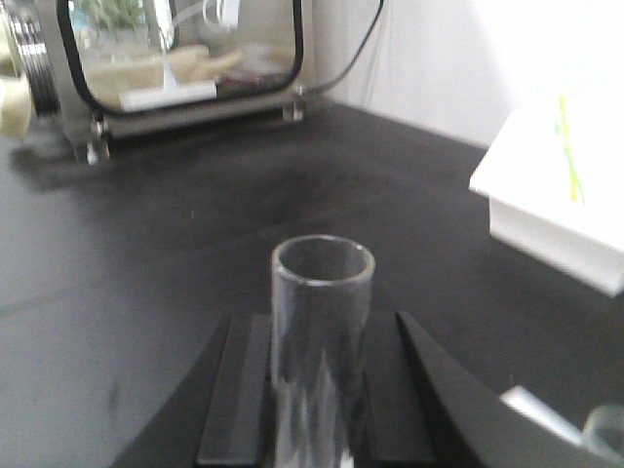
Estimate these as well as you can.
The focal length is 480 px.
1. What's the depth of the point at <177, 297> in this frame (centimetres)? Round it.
About 46 centimeters
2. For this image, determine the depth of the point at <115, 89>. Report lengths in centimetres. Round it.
About 83 centimeters
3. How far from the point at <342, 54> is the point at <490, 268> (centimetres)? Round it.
About 67 centimeters
